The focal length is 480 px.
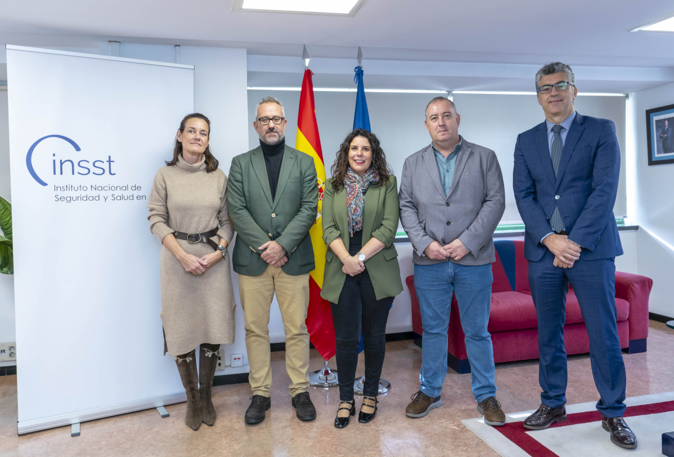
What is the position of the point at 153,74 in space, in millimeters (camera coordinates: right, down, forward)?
(-1193, -1001, 3135)

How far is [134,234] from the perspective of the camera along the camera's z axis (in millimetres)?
3076

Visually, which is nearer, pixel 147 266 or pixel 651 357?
pixel 147 266

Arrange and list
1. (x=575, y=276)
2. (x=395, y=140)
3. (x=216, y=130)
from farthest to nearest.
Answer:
(x=395, y=140) → (x=216, y=130) → (x=575, y=276)

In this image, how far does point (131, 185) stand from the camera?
3082 mm

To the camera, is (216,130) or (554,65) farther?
(216,130)

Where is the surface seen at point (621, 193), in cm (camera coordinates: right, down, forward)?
(318, -40, 539)

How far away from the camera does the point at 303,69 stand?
403 centimetres

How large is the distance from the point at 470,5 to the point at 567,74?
787 mm

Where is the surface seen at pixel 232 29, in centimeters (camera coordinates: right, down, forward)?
(-70, -132, 321)

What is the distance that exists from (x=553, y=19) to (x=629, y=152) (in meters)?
2.88

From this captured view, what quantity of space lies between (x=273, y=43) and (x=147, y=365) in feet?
7.95

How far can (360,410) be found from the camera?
9.21 ft

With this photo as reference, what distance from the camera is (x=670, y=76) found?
4.75 metres

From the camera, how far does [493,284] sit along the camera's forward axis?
4.30 m

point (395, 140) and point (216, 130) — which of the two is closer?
point (216, 130)

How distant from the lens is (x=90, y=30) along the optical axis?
3162 mm

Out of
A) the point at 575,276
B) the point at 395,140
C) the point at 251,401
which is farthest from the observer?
the point at 395,140

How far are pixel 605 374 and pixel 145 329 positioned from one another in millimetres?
2680

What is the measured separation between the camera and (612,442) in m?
2.45

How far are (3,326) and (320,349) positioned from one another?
2.56 meters

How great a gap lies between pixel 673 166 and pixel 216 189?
15.0 feet

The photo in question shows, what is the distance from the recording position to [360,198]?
277 cm
